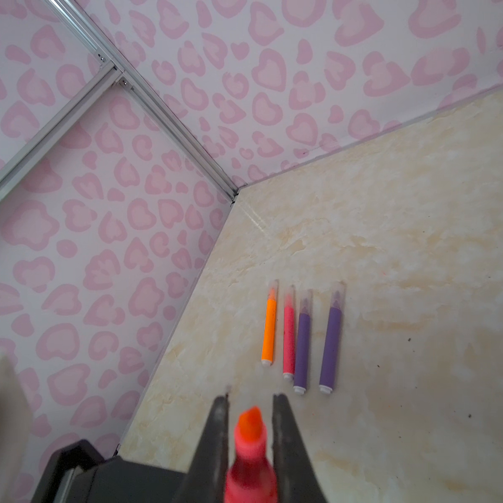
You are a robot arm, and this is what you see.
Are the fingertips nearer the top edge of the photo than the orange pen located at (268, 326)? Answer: no
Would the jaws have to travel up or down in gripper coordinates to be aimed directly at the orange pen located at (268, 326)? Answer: down
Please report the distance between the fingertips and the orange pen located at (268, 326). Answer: approximately 0.339 m
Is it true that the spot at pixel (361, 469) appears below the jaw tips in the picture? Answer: yes
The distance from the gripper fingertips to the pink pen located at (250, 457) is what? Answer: approximately 0.027 m
